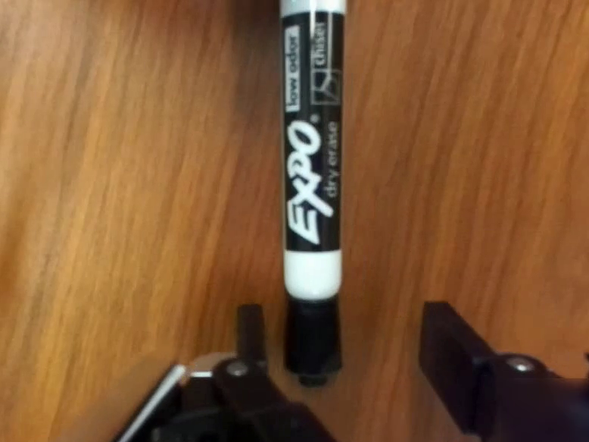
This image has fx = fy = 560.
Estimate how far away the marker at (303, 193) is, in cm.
14.5
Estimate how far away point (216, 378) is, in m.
0.121
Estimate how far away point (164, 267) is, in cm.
16.5
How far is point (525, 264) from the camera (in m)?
0.178
